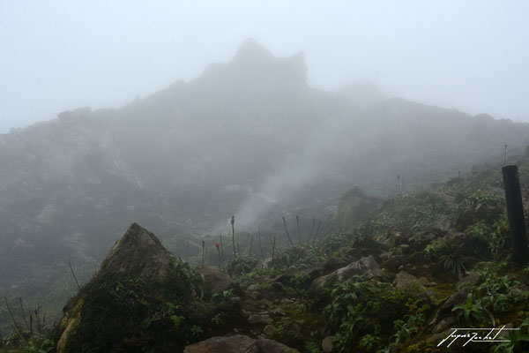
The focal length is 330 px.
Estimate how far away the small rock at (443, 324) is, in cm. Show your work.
Endpoints: (432, 329), (455, 321)
Real size ≈ 29.6 cm
Size in the image = √((455 - 432)² + (329 - 321)²) = 24 px
Distance = focal length × real size / size in the image = 330 × 29.6 / 24 = 407.0 cm
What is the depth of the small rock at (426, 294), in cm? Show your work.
Endpoints: (416, 292), (436, 296)
Real size ≈ 30.5 cm
Size in the image = √((436 - 416)² + (296 - 292)²) = 20 px
Distance = focal length × real size / size in the image = 330 × 30.5 / 20 = 503.2 cm
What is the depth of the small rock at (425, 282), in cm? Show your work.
Endpoints: (418, 278), (434, 286)
Real size ≈ 37.5 cm
Size in the image = √((434 - 418)² + (286 - 278)²) = 18 px
Distance = focal length × real size / size in the image = 330 × 37.5 / 18 = 687.5 cm
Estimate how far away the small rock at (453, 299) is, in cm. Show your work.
Endpoints: (440, 308), (470, 289)
Real size ≈ 45.9 cm
Size in the image = √((470 - 440)² + (308 - 289)²) = 36 px
Distance = focal length × real size / size in the image = 330 × 45.9 / 36 = 420.8 cm
